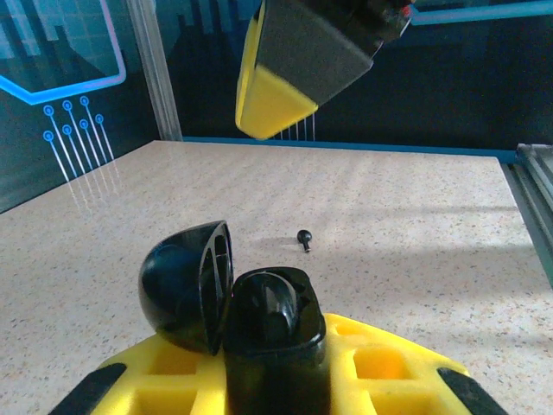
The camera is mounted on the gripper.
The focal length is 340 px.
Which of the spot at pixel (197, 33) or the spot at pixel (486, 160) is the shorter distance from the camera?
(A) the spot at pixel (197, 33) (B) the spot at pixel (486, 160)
B
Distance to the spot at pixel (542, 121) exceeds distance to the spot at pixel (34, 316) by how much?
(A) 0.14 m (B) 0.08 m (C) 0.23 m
C
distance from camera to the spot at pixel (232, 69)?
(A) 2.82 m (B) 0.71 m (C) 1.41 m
B
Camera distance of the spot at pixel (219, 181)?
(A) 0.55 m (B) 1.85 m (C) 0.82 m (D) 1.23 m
A
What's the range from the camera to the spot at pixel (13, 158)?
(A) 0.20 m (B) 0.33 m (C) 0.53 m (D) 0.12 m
C
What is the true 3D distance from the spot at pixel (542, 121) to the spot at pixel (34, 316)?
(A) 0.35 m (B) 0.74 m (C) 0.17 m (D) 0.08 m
B
